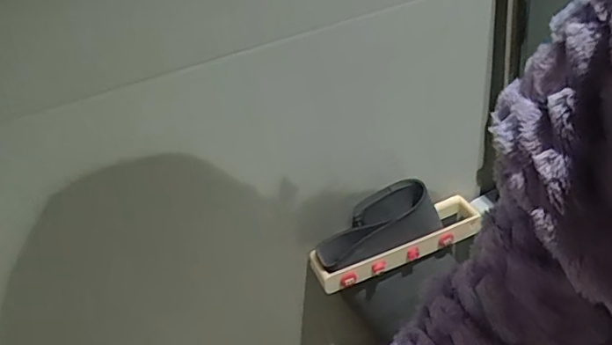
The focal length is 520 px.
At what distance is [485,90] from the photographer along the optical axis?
0.708 meters

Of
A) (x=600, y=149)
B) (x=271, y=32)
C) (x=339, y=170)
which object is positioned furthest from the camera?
(x=339, y=170)

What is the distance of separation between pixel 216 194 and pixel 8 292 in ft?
1.055

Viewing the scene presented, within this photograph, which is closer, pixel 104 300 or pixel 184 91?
pixel 184 91

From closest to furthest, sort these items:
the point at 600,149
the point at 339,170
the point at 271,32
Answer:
1. the point at 600,149
2. the point at 271,32
3. the point at 339,170

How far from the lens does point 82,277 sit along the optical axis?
70.9cm

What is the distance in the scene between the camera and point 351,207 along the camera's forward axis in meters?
0.737

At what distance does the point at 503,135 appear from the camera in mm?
280

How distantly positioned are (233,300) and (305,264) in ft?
0.399

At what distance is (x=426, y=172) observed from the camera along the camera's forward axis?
2.448 ft

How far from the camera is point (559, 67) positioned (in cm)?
25.5

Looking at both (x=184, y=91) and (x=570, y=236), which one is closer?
(x=570, y=236)

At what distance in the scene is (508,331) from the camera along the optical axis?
1.128 feet

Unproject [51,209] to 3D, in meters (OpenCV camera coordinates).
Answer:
(-0.304, 0.045, 0.627)

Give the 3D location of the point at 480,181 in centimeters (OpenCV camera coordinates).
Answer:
(26.5, 1.4, 79.7)

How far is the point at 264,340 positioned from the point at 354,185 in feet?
1.064

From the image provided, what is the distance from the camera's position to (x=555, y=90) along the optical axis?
0.255 meters

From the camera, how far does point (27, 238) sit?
2.147 feet

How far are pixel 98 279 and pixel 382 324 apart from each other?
0.430 meters

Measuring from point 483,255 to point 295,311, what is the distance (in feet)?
1.763

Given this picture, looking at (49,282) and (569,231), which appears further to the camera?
(49,282)

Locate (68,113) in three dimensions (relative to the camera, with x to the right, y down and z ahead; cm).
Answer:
(-22.9, -5.7, 50.4)

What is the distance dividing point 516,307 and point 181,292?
537mm
